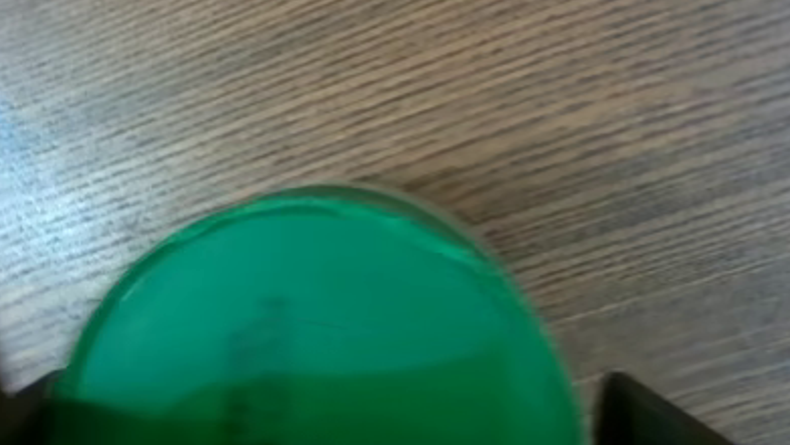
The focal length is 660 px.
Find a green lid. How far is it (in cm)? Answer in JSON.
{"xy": [312, 383], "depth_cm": 7.9}
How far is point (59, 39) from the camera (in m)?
0.172
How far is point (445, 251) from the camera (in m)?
0.078
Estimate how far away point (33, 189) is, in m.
0.172
